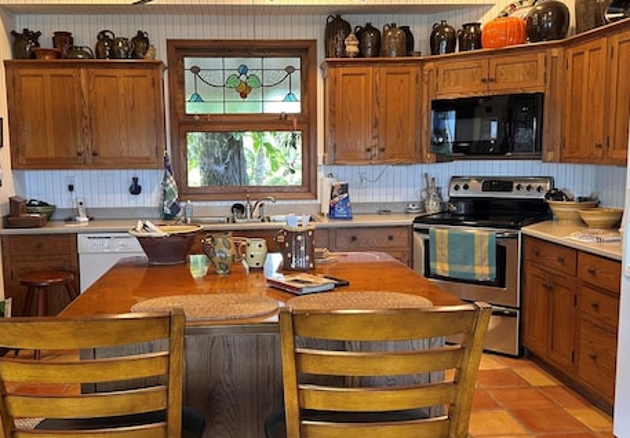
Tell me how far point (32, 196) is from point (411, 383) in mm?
3718

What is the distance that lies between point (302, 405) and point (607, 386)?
229 centimetres

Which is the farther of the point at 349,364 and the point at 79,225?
the point at 79,225

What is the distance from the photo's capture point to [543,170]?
446cm

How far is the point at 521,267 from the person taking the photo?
3758 millimetres

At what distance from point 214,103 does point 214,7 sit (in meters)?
0.82

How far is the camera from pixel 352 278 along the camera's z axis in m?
2.20

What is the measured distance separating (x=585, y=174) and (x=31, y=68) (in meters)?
4.29

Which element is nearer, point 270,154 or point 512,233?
point 512,233

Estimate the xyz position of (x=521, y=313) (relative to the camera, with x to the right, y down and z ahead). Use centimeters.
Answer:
(136, 62, 380)

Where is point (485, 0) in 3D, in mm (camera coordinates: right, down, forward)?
(1302, -1675, 4295)

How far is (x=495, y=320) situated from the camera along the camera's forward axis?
12.8 feet

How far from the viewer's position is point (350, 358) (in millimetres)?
1312

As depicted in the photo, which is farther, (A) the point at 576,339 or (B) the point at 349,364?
(A) the point at 576,339

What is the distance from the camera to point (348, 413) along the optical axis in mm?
1675

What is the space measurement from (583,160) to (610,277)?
3.25ft

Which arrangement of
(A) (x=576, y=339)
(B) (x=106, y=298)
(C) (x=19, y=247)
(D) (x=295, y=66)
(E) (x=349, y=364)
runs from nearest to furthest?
1. (E) (x=349, y=364)
2. (B) (x=106, y=298)
3. (A) (x=576, y=339)
4. (C) (x=19, y=247)
5. (D) (x=295, y=66)

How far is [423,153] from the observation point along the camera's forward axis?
174 inches

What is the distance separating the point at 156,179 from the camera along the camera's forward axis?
15.0ft

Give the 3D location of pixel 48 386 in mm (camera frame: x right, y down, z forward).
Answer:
(-1543, 971, 3129)

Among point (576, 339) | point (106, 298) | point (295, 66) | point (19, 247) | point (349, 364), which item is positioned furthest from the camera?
point (295, 66)

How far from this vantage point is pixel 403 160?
175 inches

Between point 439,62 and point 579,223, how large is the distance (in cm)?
153
